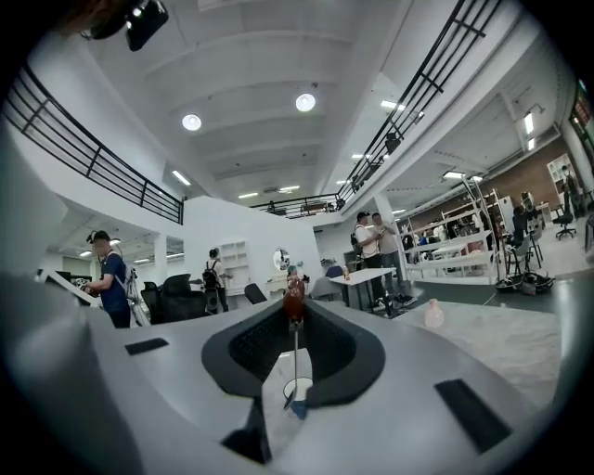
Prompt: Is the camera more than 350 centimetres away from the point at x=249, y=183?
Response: yes

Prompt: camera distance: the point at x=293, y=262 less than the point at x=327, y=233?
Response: yes

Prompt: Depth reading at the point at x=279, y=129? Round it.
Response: About 464 centimetres from the camera.

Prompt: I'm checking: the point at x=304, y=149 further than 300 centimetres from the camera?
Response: yes

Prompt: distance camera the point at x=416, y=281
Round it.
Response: About 257 centimetres.

